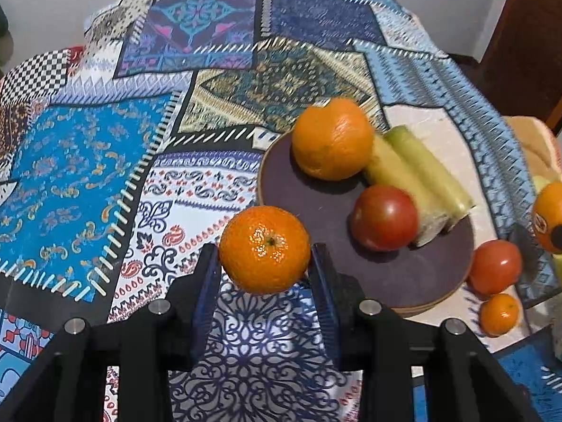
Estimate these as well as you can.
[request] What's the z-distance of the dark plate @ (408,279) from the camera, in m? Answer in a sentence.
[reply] From the viewpoint of this photo, the dark plate @ (408,279) is 0.183m away.
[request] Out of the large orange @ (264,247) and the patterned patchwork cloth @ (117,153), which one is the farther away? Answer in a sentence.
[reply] As for the large orange @ (264,247) and the patterned patchwork cloth @ (117,153), the farther away is the patterned patchwork cloth.
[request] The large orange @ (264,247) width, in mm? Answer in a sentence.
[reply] A grasp on the large orange @ (264,247) requires a jaw opening of about 36mm.
